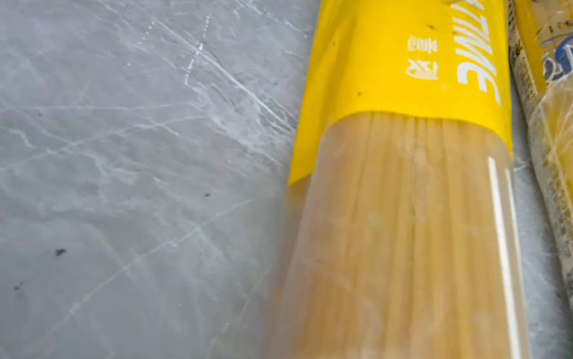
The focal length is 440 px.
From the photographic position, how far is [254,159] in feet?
0.506

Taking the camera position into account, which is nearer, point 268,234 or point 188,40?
point 268,234

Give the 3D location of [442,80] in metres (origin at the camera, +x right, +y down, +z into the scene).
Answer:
(0.043, -0.026, 0.117)

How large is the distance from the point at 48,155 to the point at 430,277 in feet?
0.407

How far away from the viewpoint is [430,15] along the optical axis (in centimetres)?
14.1

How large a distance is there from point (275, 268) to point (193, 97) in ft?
0.234

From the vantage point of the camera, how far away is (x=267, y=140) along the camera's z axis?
0.160 metres

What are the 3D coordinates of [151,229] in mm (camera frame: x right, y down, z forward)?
(-37, 14, 138)

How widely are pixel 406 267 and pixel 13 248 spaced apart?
0.349 feet

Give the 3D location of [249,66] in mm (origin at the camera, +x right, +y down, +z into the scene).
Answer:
(-12, -41, 183)

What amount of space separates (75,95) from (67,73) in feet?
0.036

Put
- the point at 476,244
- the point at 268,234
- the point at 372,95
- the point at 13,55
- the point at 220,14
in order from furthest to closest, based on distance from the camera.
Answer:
the point at 220,14 → the point at 13,55 → the point at 268,234 → the point at 372,95 → the point at 476,244

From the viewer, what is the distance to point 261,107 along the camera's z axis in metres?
0.169

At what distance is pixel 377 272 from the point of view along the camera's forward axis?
8.1cm

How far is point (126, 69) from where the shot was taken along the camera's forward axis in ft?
0.586

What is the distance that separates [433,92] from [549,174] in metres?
0.058

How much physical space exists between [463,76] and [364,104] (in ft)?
0.103

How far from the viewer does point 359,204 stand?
0.093 meters

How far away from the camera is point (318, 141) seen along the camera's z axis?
4.74 inches

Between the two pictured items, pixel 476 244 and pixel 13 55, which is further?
pixel 13 55

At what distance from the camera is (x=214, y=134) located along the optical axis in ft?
0.528

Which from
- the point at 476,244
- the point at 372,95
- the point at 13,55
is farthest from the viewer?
the point at 13,55

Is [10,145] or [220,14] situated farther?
[220,14]
